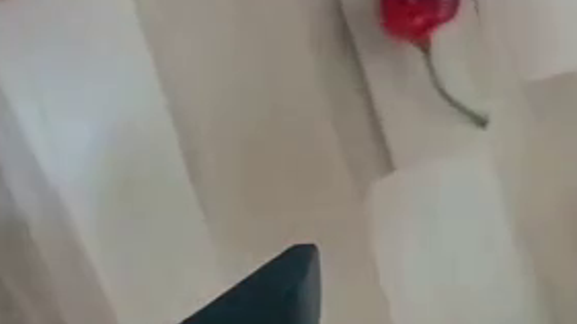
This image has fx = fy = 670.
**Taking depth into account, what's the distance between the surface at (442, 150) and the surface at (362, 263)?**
Around 4.2 centimetres

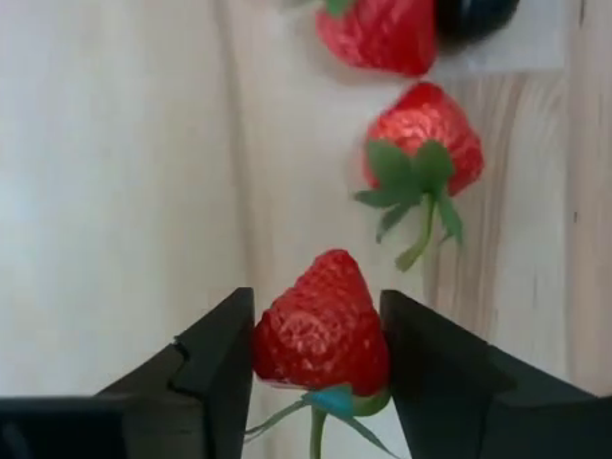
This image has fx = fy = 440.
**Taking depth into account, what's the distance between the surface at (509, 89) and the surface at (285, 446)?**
Around 13.9 centimetres

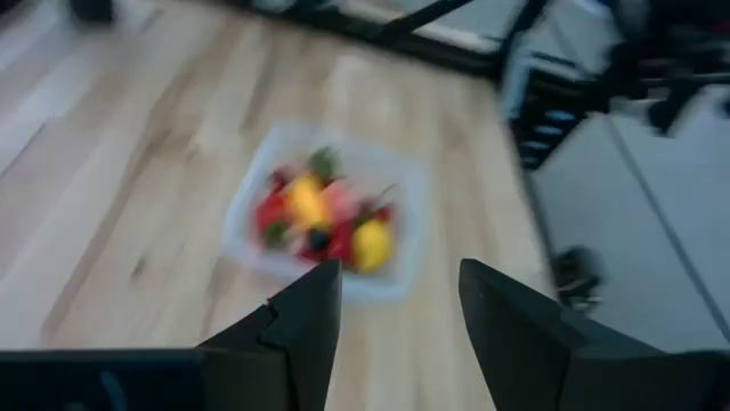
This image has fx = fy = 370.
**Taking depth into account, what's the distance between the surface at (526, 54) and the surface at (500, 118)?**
Around 14.6 centimetres

